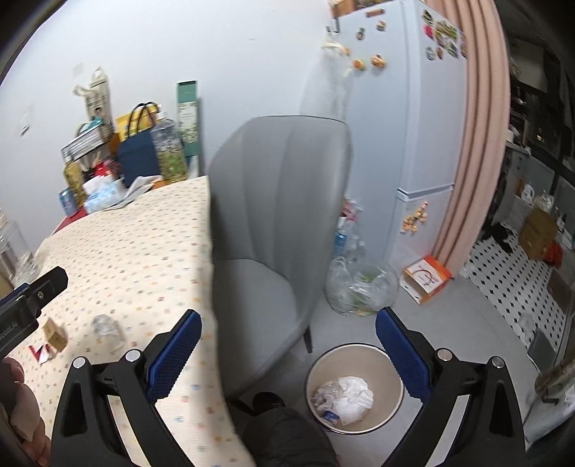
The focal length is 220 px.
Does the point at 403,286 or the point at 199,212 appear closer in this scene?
the point at 199,212

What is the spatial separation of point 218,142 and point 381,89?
0.78 meters

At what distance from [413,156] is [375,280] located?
0.54 metres

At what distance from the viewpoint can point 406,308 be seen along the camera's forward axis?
1.03 metres

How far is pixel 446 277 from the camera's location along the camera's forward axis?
1.03 m

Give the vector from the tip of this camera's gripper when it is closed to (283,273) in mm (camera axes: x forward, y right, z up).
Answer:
(552, -14, -47)

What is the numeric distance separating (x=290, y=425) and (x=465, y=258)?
1.27 m

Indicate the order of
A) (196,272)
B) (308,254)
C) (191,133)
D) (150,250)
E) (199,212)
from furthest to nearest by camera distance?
(191,133), (308,254), (199,212), (150,250), (196,272)

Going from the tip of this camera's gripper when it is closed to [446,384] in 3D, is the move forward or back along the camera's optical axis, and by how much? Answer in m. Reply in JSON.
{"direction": "back", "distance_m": 0.082}

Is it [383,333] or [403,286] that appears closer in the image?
[383,333]

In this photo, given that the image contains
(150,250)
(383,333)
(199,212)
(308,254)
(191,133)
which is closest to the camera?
(383,333)

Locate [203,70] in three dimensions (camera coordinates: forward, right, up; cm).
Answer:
(70.8, -37.7, 79.8)

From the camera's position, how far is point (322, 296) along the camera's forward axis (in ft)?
3.77

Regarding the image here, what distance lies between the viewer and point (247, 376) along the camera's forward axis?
443 millimetres

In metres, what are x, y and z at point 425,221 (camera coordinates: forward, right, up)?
(0.942, 0.690, 0.125)

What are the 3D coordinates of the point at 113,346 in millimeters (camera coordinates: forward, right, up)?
(190, -217, -125)

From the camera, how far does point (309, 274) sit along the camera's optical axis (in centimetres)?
49.1

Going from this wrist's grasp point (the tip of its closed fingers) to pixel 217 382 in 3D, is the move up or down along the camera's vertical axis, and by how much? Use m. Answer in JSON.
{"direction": "down", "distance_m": 0.119}

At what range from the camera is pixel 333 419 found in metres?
0.51

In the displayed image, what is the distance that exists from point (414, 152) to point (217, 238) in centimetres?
78.9

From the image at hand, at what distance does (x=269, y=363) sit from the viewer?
476 mm

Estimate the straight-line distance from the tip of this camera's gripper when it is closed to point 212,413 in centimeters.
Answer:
15.0

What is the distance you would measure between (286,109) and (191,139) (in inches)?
19.21

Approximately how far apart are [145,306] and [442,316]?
1.29 metres

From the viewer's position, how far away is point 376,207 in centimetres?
98.7

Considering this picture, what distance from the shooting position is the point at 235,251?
0.75 metres

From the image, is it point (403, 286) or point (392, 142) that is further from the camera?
point (403, 286)
